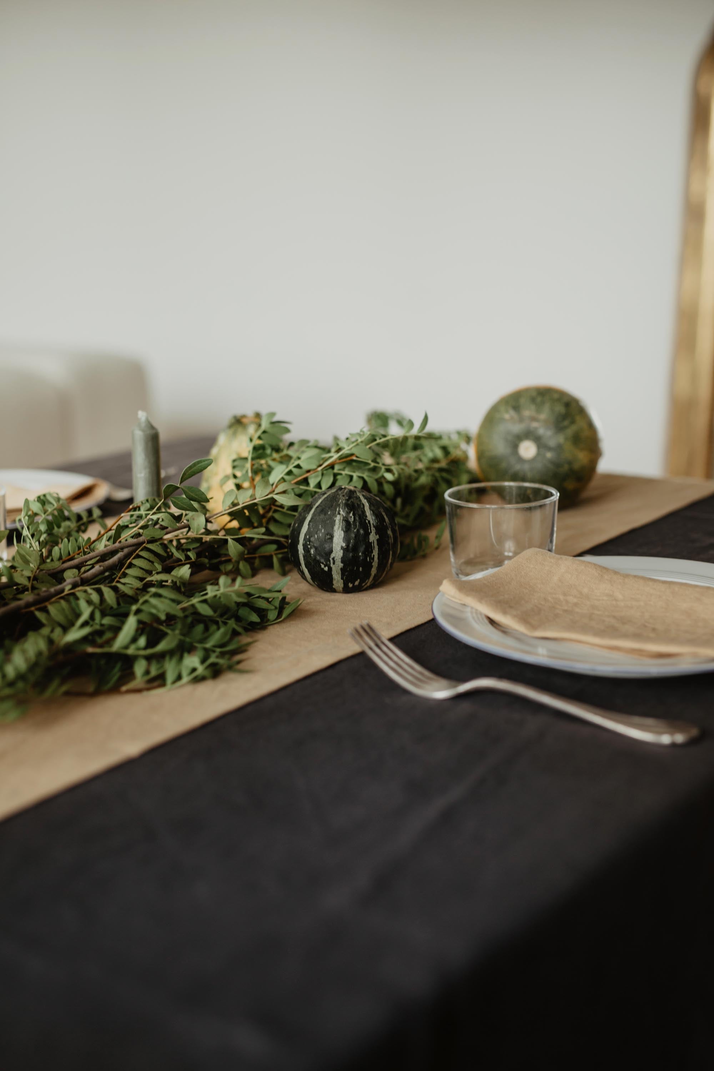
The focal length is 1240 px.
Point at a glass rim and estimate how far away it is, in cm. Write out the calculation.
Position in the image: (501, 504)
Edge pixels: (444, 496), (559, 494)
Size in the image = √((559 - 444)² + (496 - 494)²) = 115 px
Physical size ≈ 8.1 cm
Depth = focal length · physical size / size in the image = 1240 · 8.1 / 115 = 87.3 cm
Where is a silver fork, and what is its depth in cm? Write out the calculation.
Position in the image: (452, 689)
Edge pixels: (352, 637), (696, 737)
Size in the image = √((696 - 352)² + (737 - 637)²) = 358 px
Physical size ≈ 20.4 cm
Depth = focal length · physical size / size in the image = 1240 · 20.4 / 358 = 70.7 cm
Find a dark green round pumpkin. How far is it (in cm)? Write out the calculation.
Position in the image: (539, 441)
Edge pixels: (479, 427), (599, 454)
Size in the image = √((599 - 479)² + (454 - 427)²) = 123 px
Physical size ≈ 11.1 cm
Depth = focal length · physical size / size in the image = 1240 · 11.1 / 123 = 111.9 cm
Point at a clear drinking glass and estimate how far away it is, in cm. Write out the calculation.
Position in the image: (498, 524)
Edge pixels: (449, 543), (557, 500)
Size in the image = √((557 - 449)² + (543 - 500)²) = 116 px
Physical size ≈ 8.2 cm
Depth = focal length · physical size / size in the image = 1240 · 8.2 / 116 = 87.7 cm
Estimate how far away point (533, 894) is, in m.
0.576
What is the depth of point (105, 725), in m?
0.692
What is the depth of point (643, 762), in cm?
65.1
